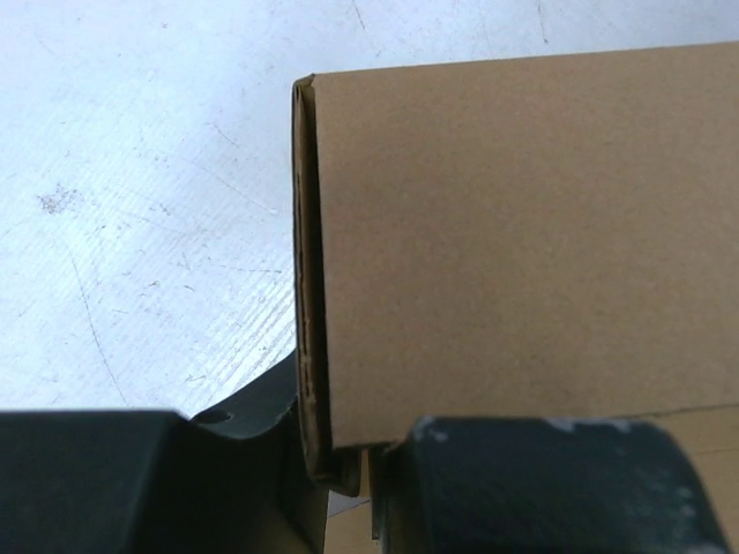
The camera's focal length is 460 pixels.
The distance between the camera and pixel column 689, row 219 comes out to 7cm.
Pixel column 142, row 312 lies at roughly 23cm from the camera.
Pixel column 634, row 97 lies at a distance from pixel column 689, row 219 of about 2cm.
Comparing how far pixel column 375, row 25 and pixel column 597, row 195 are from the camera, the nearer is pixel column 597, row 195.
